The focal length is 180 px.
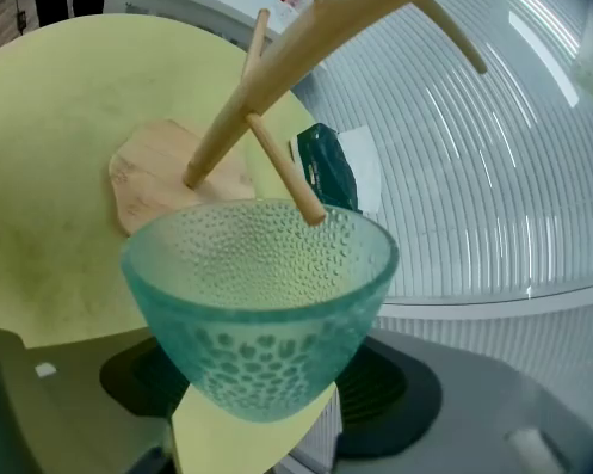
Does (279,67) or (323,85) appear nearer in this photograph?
(279,67)

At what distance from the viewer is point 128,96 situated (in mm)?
113

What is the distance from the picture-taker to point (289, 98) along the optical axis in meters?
0.332

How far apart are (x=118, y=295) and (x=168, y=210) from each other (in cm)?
8.7

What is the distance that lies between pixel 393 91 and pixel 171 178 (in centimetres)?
54.4

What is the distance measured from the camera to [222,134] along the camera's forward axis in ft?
0.318

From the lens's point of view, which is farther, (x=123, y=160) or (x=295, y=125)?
(x=295, y=125)

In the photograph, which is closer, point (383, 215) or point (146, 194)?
point (146, 194)

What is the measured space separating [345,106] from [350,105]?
0.016m

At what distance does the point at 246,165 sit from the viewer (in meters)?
0.227

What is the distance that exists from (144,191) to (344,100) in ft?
1.885

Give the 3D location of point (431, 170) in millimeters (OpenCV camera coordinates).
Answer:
(307, -146, 352)

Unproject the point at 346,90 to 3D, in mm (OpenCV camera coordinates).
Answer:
(165, -438, 451)

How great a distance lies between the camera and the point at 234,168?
0.201 metres

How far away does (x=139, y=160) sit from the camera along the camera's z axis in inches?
4.74

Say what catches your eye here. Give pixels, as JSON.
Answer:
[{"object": "green dimpled cup", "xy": [260, 284]}, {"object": "yellow desk", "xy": [22, 172]}]

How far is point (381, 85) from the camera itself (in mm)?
385

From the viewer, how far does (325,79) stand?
0.485 metres
